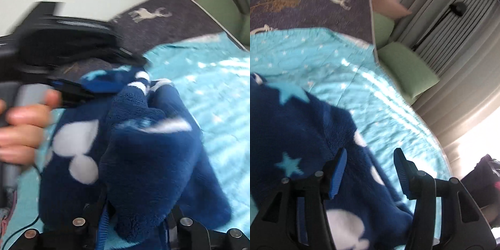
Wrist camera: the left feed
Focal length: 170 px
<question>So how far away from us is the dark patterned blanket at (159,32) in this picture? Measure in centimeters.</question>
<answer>83.7 cm.</answer>
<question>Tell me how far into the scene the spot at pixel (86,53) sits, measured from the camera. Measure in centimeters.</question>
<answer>14.8 cm.</answer>
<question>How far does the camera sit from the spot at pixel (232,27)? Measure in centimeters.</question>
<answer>75.8 cm.</answer>
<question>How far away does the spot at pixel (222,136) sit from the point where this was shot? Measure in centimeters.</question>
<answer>21.9 cm.</answer>
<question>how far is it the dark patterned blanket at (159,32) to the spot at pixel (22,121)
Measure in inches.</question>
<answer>36.7 in.</answer>
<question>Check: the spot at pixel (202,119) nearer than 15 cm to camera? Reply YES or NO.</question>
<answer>NO.</answer>
